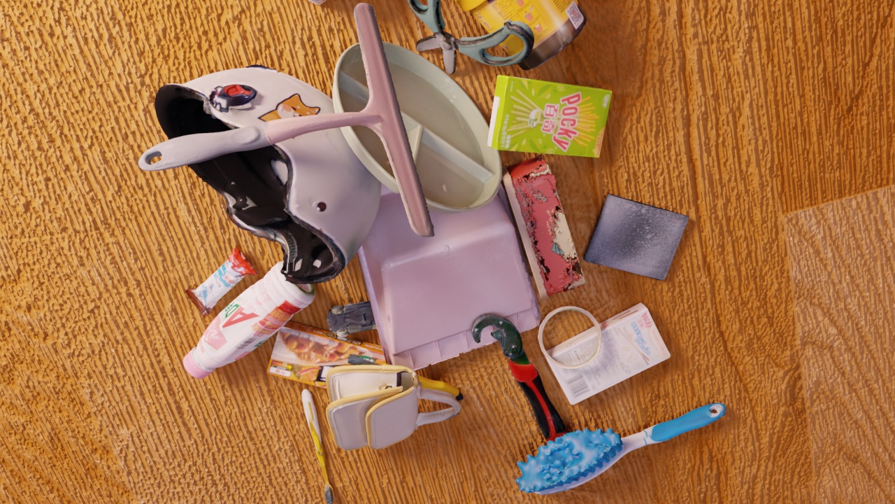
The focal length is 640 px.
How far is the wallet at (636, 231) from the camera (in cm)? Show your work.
Opposite edges: (594, 227), (676, 250)
Physical size ≈ 11.4 cm
Size in pixels = √((676 − 594)² + (250 − 227)²) = 85 px
Distance = focal length × physical size ÷ size in pixels = 640 × 11.4 ÷ 85 = 85.8 cm
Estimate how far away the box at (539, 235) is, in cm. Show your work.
Opposite edges: (523, 161), (564, 291)
Physical size ≈ 17.3 cm
Size in pixels = √((564 − 523)² + (291 − 161)²) = 136 px
Distance = focal length × physical size ÷ size in pixels = 640 × 17.3 ÷ 136 = 81.4 cm
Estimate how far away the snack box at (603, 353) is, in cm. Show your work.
Opposite edges: (548, 365), (650, 315)
Physical size ≈ 16.1 cm
Size in pixels = √((650 − 548)² + (365 − 315)²) = 114 px
Distance = focal length × physical size ÷ size in pixels = 640 × 16.1 ÷ 114 = 90.4 cm
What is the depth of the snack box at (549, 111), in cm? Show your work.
Opposite edges: (491, 111), (605, 127)
Physical size ≈ 14.0 cm
Size in pixels = √((605 − 491)² + (127 − 111)²) = 115 px
Distance = focal length × physical size ÷ size in pixels = 640 × 14.0 ÷ 115 = 77.9 cm
